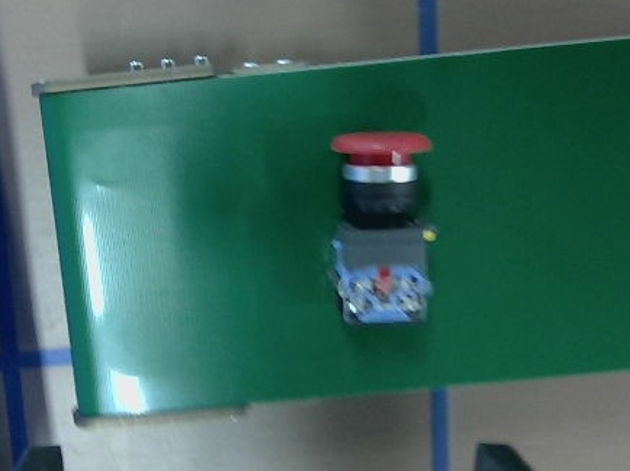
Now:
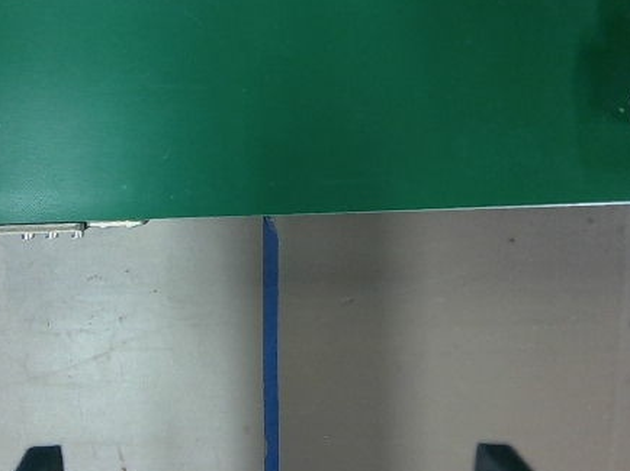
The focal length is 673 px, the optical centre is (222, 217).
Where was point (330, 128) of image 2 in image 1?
[542, 281]
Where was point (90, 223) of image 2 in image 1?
[249, 405]
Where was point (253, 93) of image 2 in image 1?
[446, 244]
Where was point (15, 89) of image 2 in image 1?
[155, 255]
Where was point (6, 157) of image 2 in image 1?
[147, 336]
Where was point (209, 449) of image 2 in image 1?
out of view
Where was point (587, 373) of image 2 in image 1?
out of view
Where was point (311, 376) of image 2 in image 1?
out of view
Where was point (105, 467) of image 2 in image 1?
out of view
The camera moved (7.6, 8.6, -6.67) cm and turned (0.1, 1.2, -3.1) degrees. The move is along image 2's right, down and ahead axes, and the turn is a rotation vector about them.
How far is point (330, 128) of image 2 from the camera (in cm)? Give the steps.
Same point in image 1: (542, 281)
Lens distortion: small
Without the rotation = (542, 281) rotated by (-0.1, -1.2, 3.1) degrees = (521, 298)
Shift in x = 521 - 330 = 191 px
Pixels from centre = 521 - 222 = 299 px
Depth = (focal length * move right - pixels from centre * move ahead) / shift = (673 * 7.6 - 299 * (-6.67)) / 191 = (5114.8 - (-1994.33)) / 191 = 7109.13 / 191 = 37.2 cm
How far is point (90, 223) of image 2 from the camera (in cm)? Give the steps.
Same point in image 1: (249, 405)
Lens distortion: small
Without the rotation = (249, 405) rotated by (-0.1, -1.2, 3.1) degrees = (225, 407)
Shift in y = 407 - 223 = 184 px
Pixels from centre = 407 - 217 = 190 px
Depth = (focal length * move down - pixels from centre * move ahead) / shift = (673 * 8.6 - 190 * (-6.67)) / 184 = (5787.8 - (-1267.3)) / 184 = 7055.1 / 184 = 38.3 cm
